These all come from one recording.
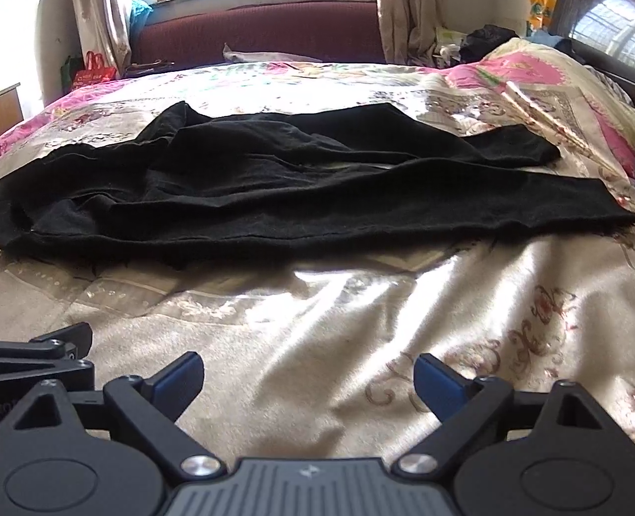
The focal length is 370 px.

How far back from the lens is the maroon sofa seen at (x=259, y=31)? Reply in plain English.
184.2 cm, roughly.
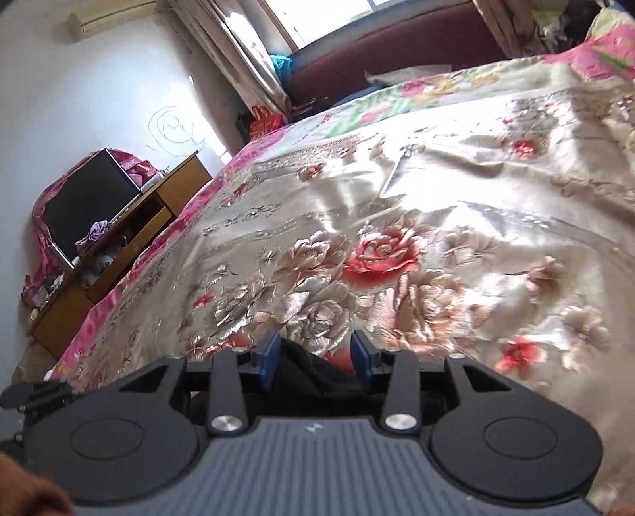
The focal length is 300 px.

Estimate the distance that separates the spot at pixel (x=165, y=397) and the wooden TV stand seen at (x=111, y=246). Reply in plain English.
It comes to 153.7 cm.
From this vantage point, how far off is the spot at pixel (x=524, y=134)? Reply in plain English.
It's about 32.2 cm away.
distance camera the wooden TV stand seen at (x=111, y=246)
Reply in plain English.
123.5 cm, roughly.
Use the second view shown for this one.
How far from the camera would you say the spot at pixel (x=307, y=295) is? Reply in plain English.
Maybe 31.8 cm.
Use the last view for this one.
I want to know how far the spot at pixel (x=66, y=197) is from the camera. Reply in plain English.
About 121.2 cm.
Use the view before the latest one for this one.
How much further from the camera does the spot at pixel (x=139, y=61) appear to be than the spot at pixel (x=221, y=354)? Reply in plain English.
by 168.7 cm
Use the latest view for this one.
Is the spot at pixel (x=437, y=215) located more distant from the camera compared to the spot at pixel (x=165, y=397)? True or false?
True
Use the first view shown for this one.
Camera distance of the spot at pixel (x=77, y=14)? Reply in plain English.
Approximately 162.6 cm.
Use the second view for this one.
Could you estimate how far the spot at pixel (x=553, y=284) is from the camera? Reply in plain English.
Roughly 16.9 cm from the viewpoint.
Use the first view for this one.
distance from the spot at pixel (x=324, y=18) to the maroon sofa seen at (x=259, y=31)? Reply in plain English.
Somewhere around 38.3 cm.
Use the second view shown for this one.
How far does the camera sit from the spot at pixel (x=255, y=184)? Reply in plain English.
It's roughly 70.3 cm from the lens.
